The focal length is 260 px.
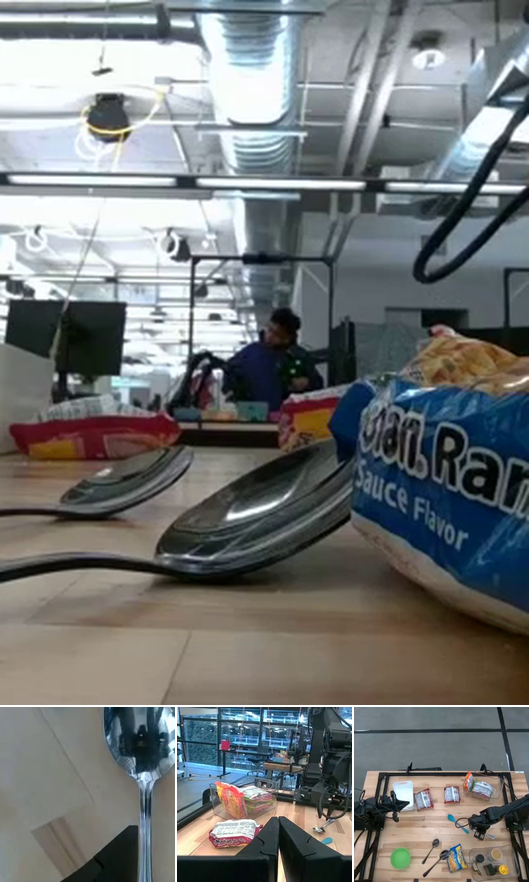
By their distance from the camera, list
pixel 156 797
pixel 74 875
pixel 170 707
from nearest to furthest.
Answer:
pixel 74 875 → pixel 170 707 → pixel 156 797

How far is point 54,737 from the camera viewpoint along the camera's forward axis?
135mm

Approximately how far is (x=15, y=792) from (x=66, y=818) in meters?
0.031

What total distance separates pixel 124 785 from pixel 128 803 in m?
0.010

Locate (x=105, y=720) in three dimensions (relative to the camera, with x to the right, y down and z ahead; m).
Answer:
(0.008, -0.032, 0.111)

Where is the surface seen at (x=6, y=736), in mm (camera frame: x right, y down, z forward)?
(-40, -29, 141)

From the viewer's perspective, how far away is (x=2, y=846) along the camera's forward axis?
0.166m

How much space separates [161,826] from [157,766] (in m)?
0.040

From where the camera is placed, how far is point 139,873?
0.480 ft

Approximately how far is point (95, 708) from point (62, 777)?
4.0cm

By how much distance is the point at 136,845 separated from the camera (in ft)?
0.285

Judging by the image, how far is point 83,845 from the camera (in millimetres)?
153

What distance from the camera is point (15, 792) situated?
0.151 meters

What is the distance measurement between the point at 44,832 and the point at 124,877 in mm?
95

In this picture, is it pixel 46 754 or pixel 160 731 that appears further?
pixel 46 754

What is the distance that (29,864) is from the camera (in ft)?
0.546

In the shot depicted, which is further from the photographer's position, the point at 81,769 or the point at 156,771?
the point at 81,769

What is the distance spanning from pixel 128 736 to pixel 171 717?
20 mm

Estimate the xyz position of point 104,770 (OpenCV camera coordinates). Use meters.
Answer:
(0.009, -0.013, 0.134)

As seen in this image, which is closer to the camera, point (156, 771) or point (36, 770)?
point (156, 771)

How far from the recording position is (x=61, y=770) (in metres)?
0.140

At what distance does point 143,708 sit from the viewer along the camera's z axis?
0.102m

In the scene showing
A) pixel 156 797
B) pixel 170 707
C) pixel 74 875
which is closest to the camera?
pixel 74 875
